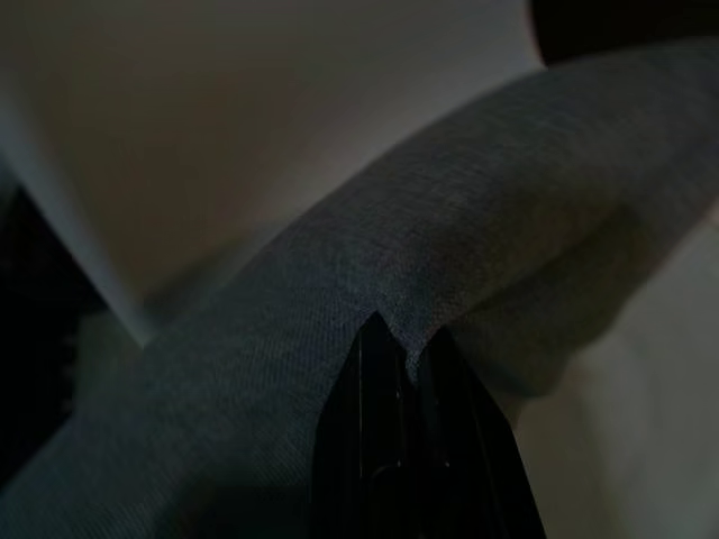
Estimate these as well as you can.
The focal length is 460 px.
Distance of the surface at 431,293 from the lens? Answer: Depth: 96 millimeters.
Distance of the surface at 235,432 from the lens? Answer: Depth: 101 millimeters.
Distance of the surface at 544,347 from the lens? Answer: Depth: 138 millimeters.
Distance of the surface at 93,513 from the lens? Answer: Depth: 100 millimeters.
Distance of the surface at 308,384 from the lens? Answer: Depth: 105 millimeters.
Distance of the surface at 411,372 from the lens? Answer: Depth: 86 millimeters.
